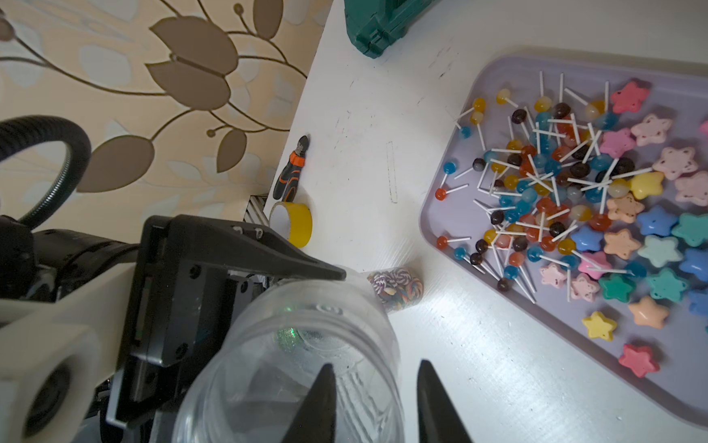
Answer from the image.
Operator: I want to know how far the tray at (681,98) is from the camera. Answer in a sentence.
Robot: I'd estimate 19.8 centimetres.
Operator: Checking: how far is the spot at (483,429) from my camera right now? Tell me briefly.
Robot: Around 30.5 centimetres.
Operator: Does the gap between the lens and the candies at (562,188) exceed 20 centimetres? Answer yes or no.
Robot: Yes.
